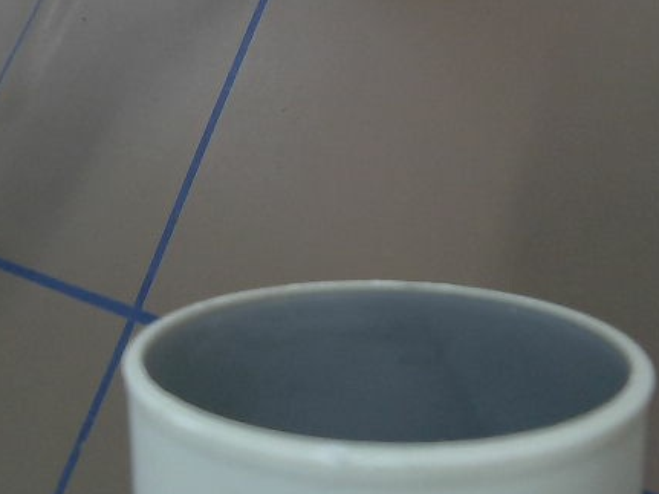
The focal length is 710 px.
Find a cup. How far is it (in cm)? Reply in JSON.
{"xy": [327, 425], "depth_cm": 15.2}
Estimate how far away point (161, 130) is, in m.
0.65
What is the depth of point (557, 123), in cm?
42.8
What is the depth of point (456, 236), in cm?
43.5
